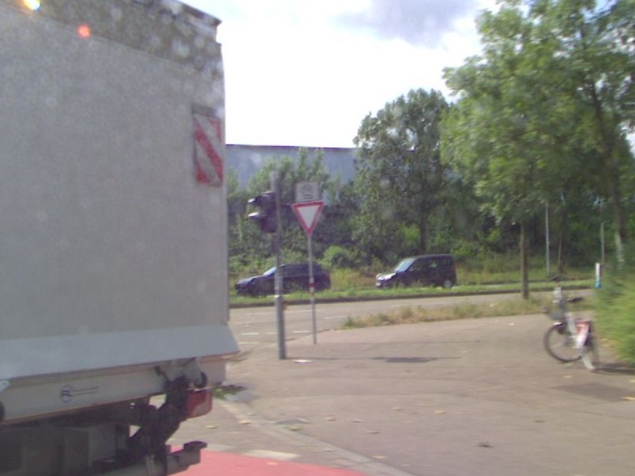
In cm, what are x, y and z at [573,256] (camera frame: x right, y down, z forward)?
(2062, 151, 6224)

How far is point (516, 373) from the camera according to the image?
1056 centimetres

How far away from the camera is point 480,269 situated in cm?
5769

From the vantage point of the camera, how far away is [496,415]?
781cm

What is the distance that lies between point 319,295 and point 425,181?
21345 millimetres

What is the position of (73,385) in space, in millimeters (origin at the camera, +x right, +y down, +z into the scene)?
(-1392, 813, 4399)

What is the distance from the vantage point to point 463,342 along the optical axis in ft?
50.1

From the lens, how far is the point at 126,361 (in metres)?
4.68

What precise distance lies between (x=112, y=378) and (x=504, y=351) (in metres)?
9.73

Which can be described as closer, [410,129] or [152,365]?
[152,365]

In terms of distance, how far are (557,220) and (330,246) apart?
16.8 metres

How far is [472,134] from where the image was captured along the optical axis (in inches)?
589

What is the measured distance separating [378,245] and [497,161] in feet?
143

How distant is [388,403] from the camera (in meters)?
8.91

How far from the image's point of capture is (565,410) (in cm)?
787

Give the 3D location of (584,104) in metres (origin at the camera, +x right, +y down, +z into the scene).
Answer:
(5.44, -2.61, 15.94)

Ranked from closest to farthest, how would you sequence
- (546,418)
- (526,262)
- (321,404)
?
(546,418)
(321,404)
(526,262)

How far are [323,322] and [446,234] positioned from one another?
40959 mm

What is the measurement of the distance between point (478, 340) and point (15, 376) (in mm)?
12447

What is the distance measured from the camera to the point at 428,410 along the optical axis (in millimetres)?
8263

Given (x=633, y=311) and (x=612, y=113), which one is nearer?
(x=633, y=311)

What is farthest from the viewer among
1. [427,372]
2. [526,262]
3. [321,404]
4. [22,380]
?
[526,262]

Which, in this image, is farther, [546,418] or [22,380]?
[546,418]
